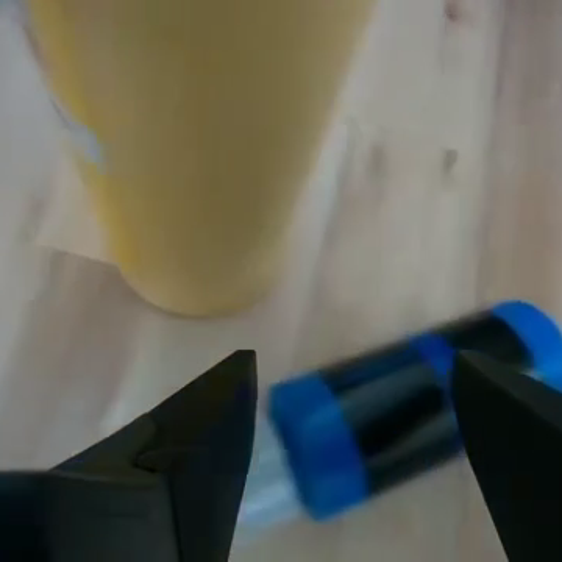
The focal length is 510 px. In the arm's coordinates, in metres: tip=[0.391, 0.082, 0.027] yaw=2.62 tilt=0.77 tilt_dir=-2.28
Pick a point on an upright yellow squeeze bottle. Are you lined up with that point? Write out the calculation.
Upright yellow squeeze bottle: pixel (200, 141)
Spot straight below the gripper: (350, 382)
Error right in the image ≈ -0.035 m
Error up in the image ≈ 0.026 m
Image right, in the arm's axes = (cos(yaw), sin(yaw)) = (cos(2.62), sin(2.62)) = (-0.867, 0.498)
Image up, in the arm's axes = (-sin(yaw), cos(yaw)) = (-0.498, -0.867)
Move = error right × image right + error up × image up = -0.035 × (-0.867, 0.498) + 0.026 × (-0.498, -0.867) = (0.017, -0.040) m
Goal = tip + move = (0.391, 0.082) + (0.017, -0.040) = (0.408, 0.042) m
Length of the move = √(0.017² + (-0.040)²) = 0.043 m
Lined up (within 0.02 m)? 0.043 ≥ 0.02, so no
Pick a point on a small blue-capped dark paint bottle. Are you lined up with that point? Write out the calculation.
Small blue-capped dark paint bottle: pixel (417, 401)
Spot straight below the gripper: (350, 382)
Error right in the image ≈ 0.015 m
Error up in the image ≈ -0.004 m
Image right, in the arm's axes = (cos(yaw), sin(yaw)) = (cos(2.62), sin(2.62)) = (-0.867, 0.498)
Image up, in the arm's axes = (-sin(yaw), cos(yaw)) = (-0.498, -0.867)
Move = error right × image right + error up × image up = 0.015 × (-0.867, 0.498) + (-0.004) × (-0.498, -0.867) = (-0.011, 0.011) m
Goal = tip + move = (0.391, 0.082) + (-0.011, 0.011) = (0.380, 0.093) m
Length of the move = √((-0.011)² + 0.011²) = 0.016 m
Lined up (within 0.02 m)? 0.016 < 0.02, so yes
